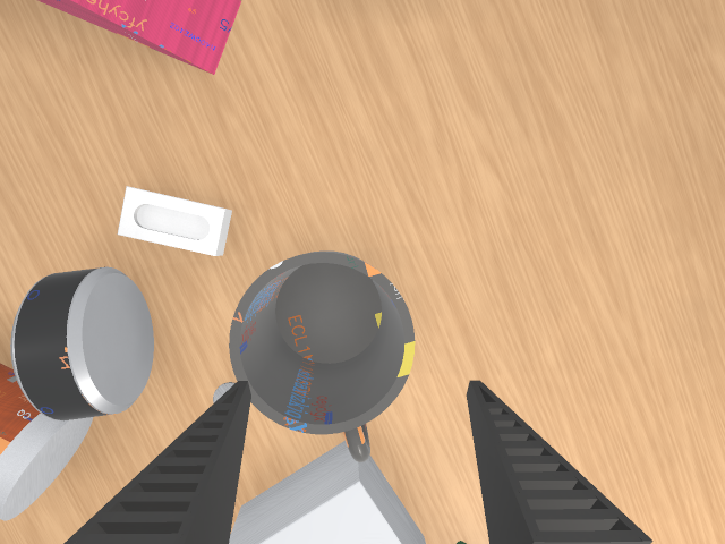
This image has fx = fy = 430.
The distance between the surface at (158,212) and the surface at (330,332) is 14 centimetres.
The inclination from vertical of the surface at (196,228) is 90°.
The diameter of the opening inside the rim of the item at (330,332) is 8 centimetres.
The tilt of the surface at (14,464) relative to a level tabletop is 24°.
